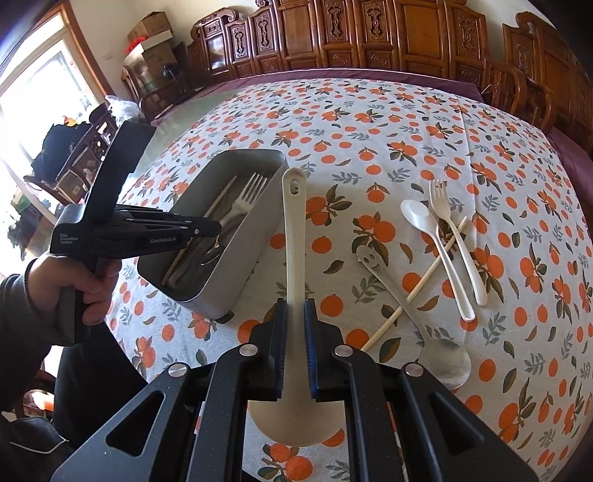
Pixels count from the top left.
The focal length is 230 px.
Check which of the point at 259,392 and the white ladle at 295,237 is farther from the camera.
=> white ladle at 295,237
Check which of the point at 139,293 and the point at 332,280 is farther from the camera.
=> point at 139,293
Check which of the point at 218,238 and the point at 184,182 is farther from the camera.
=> point at 184,182
